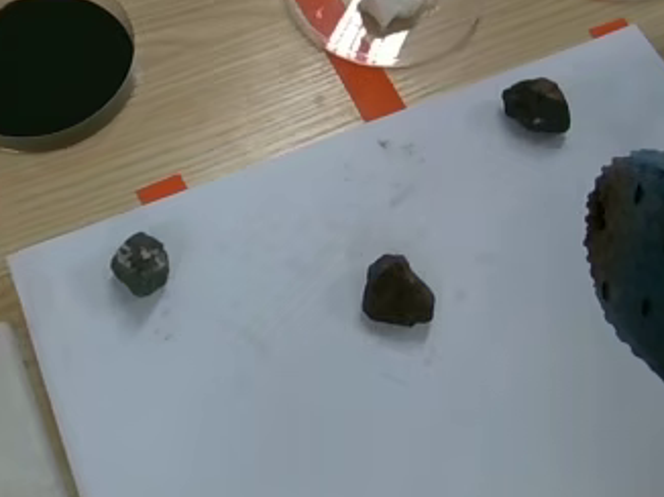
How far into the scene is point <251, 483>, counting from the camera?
It's about 285 millimetres away.
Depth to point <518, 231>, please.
Around 335 millimetres.
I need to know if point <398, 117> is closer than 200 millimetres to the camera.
Nope
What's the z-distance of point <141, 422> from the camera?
Around 288 millimetres.
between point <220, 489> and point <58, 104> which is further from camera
Point <58, 104> is more distant.
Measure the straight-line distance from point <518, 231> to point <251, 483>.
The distance is about 145 millimetres.
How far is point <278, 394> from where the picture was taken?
It's about 298 millimetres away.
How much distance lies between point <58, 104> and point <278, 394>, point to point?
The distance is about 155 millimetres.
